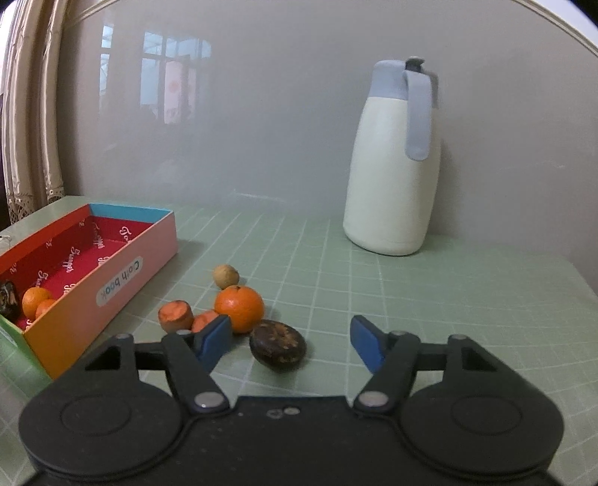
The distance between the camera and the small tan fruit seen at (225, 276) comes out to 28.0 centimeters.
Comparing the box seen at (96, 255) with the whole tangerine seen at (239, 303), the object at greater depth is the box.
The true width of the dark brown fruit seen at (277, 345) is 4.3 centimeters.
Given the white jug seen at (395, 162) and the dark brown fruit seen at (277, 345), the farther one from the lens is the white jug.
